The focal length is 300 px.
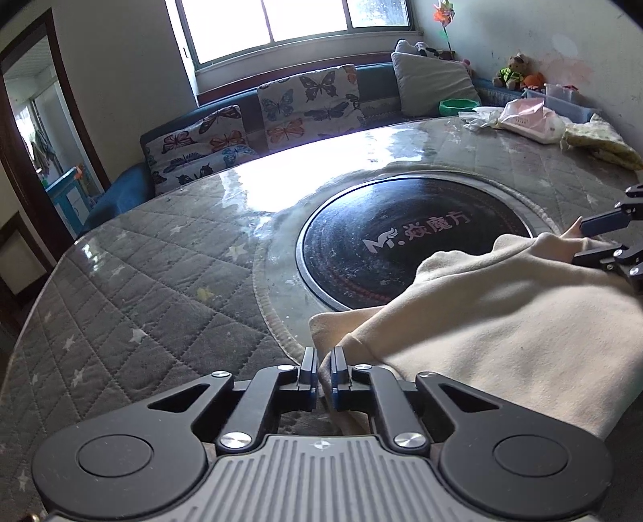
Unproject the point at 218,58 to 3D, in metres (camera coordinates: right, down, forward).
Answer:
(-0.872, -1.870, 1.852)

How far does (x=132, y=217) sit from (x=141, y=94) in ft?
5.174

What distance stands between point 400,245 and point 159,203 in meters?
0.439

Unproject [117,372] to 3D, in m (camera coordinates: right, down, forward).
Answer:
(-0.181, 0.079, 0.209)

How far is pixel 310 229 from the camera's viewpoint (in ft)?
1.001

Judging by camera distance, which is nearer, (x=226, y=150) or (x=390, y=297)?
(x=390, y=297)

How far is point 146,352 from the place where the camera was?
0.722 feet

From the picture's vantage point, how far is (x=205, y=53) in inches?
71.38

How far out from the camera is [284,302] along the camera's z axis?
0.234m

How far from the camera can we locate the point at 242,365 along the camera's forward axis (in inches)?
7.77

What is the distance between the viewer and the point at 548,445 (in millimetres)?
47

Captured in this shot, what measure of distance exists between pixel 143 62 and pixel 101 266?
69.21 inches

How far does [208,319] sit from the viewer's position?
236 mm

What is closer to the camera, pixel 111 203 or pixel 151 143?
pixel 111 203

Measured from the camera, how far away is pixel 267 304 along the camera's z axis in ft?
0.772

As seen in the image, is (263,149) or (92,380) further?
(263,149)

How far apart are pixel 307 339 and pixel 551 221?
27.3cm

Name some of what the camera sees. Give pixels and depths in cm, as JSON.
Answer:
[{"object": "quilted table", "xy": [141, 281], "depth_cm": 30.1}, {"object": "cream garment", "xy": [502, 321], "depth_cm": 16.0}]
